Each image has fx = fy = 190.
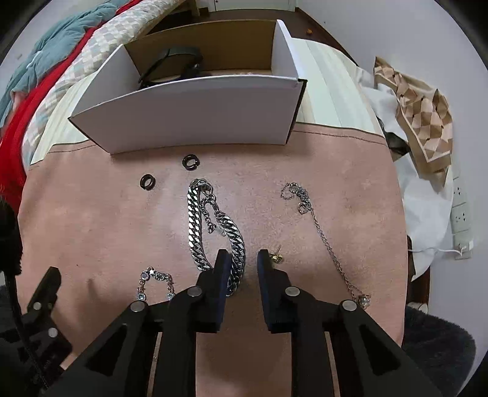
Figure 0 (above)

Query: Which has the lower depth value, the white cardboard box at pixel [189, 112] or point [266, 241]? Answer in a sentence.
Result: Of the white cardboard box at pixel [189, 112] and point [266, 241], the shallower in depth is the white cardboard box at pixel [189, 112].
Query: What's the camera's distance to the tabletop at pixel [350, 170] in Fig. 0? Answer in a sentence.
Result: The tabletop at pixel [350, 170] in Fig. 0 is at a depth of 146 mm.
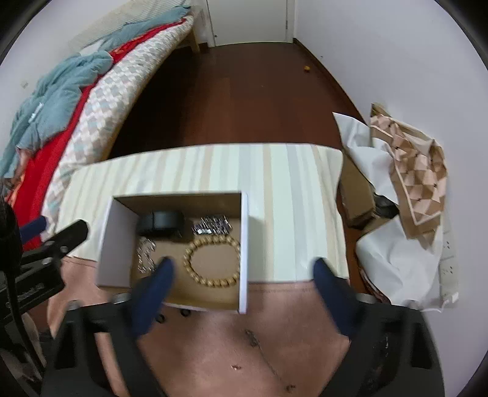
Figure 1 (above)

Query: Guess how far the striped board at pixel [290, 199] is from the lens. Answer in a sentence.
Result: Along the camera's viewing axis, the striped board at pixel [290, 199] is 263 mm out.
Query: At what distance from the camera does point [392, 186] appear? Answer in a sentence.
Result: Relative to the camera, point [392, 186] sits at a depth of 506 mm.
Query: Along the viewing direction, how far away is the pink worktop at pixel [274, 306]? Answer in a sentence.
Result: The distance between the lens and the pink worktop at pixel [274, 306] is 210 mm.
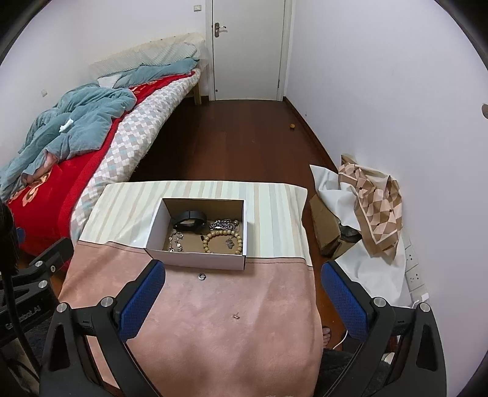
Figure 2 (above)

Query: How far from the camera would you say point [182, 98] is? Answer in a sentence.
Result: Point [182, 98] lies at roughly 1190 mm from the camera.
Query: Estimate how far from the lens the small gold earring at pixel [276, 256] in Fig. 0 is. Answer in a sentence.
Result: The picture puts the small gold earring at pixel [276, 256] in Fig. 0 at a depth of 130 mm.
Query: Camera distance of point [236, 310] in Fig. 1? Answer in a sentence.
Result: In camera coordinates, point [236, 310] in Fig. 1 has a depth of 152 mm.
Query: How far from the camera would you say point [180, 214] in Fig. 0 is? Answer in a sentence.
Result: Relative to the camera, point [180, 214] in Fig. 0 sits at a depth of 140 mm.
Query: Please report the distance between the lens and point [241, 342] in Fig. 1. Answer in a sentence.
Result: Point [241, 342] in Fig. 1 lies at roughly 193 mm from the camera.
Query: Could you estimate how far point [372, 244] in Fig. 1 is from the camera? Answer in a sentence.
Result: Looking through the camera, point [372, 244] in Fig. 1 is about 523 mm away.
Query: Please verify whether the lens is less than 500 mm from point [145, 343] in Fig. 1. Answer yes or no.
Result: yes
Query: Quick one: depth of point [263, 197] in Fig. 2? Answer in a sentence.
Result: The scene depth at point [263, 197] in Fig. 2 is 475 mm.
